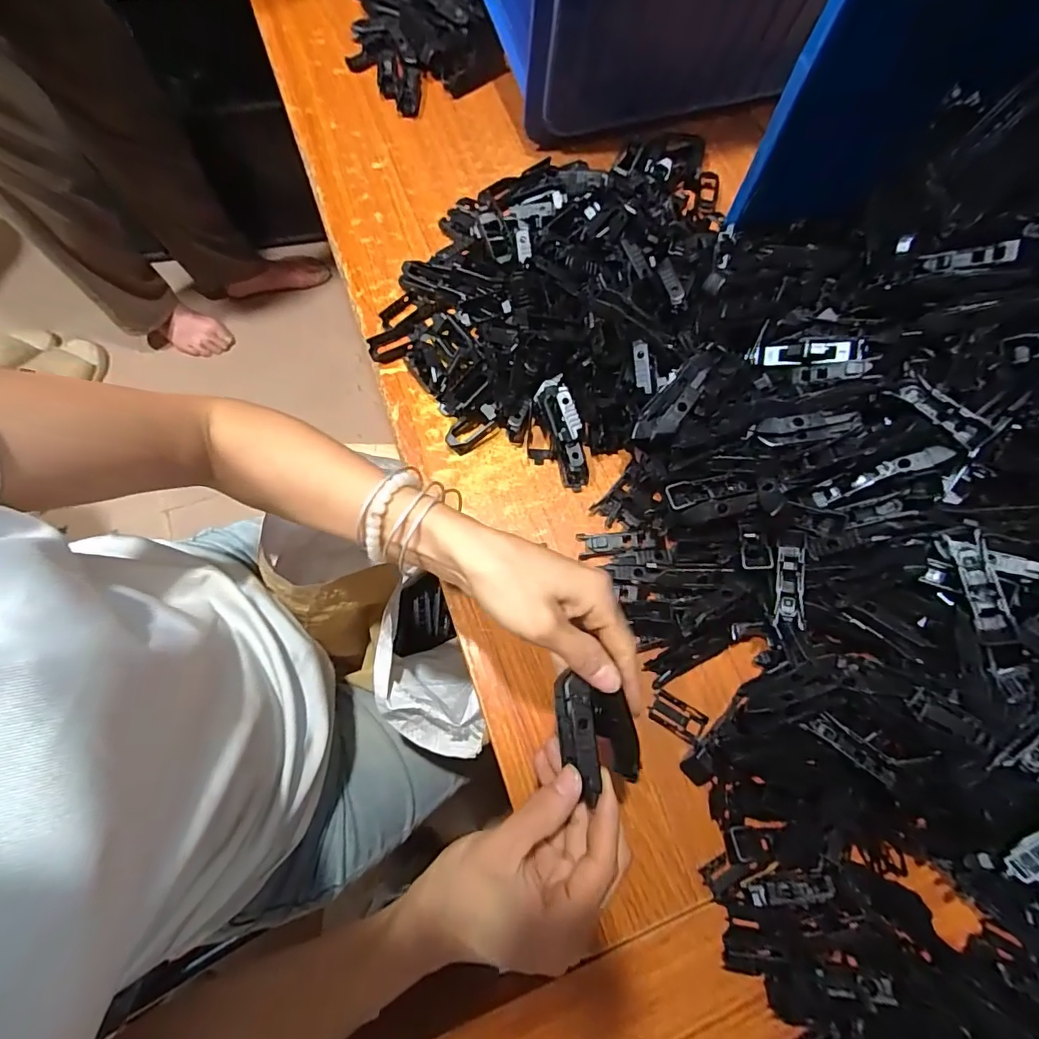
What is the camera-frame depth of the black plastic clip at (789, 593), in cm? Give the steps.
Edges: (790, 545), (789, 630)
Real size parallel to the image plane ≈ 5.8 cm
Size in the image = √((790 - 789)² + (630 - 545)²) = 85 px
Focal length ≈ 500 px
Distance from the camera = focal length × real size / size in the image = 500 × 5.8 / 85 = 34.1 cm
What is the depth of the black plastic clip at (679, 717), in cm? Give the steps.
Edges: (653, 696), (704, 729)
Real size parallel to the image plane ≈ 4.4 cm
Size in the image = √((704 - 653)² + (729 - 696)²) = 61 px
Distance from the camera = focal length × real size / size in the image = 500 × 4.4 / 61 = 36.1 cm
